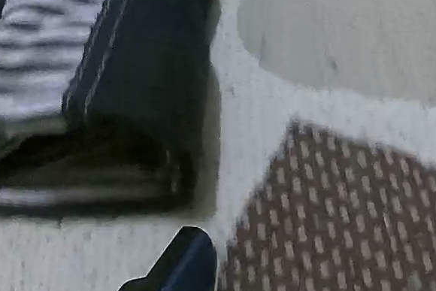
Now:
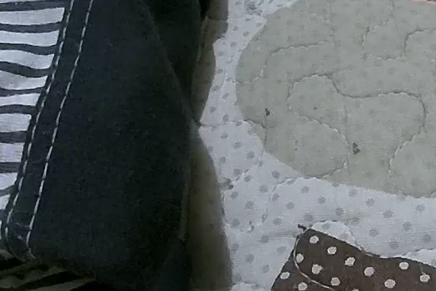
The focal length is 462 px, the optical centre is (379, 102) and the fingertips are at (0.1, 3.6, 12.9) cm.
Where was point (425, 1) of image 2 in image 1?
out of view
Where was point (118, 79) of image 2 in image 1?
[162, 6]
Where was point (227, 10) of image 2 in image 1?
out of view
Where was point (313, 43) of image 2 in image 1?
out of view
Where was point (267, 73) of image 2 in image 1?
[262, 14]
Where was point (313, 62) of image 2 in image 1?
[299, 8]
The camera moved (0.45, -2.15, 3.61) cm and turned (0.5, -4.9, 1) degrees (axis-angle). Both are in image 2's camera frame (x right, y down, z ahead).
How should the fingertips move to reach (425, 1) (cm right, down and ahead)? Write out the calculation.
Same point in image 1: out of view, so can't triangulate
Depth ≈ 15.7 cm
Right of the camera = (x − centre x) × depth / focal length = (425 − 379) × 15.7 / 462 = 1.6 cm
Down from the camera = (y − centre y) × depth / focal length = (1 − 102) × 15.7 / 462 = -3.4 cm
From the fingertips = (right, down, depth) − fingertips = (1.6, -3.4, 15.7) − (0.1, 3.6, 12.9) = (1.5, -7.0, 2.8) cm
Between the fingers? no
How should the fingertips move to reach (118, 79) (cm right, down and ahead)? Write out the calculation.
Same point in image 1: (162, 6)
Lens distortion: noticeable, but triangulation still works here
Without the rotation = (162, 6) rotated by (-0.5, 4.9, -1) degrees = (207, 17)
Shift in x = 207 − 118 = 89 px
Pixels from centre = 207 − 379 = -172 px
Depth = (focal length × move right − pixels from centre × move ahead) / shift = (462 × 0.45 − (-172) × 3.61) / 89 = (207.9 − (-620.92)) / 89 = 828.82 / 89 = 9.3 cm
Right of the camera ≈ -5.9 cm
Down from the camera ≈ -0.5 cm
From the fingertips = (right, down, depth) − fingertips = (-5.9, -0.5, 9.3) − (0.1, 3.6, 12.9) = (-6.0, -4.1, -3.6) cm
Between the fingers? no
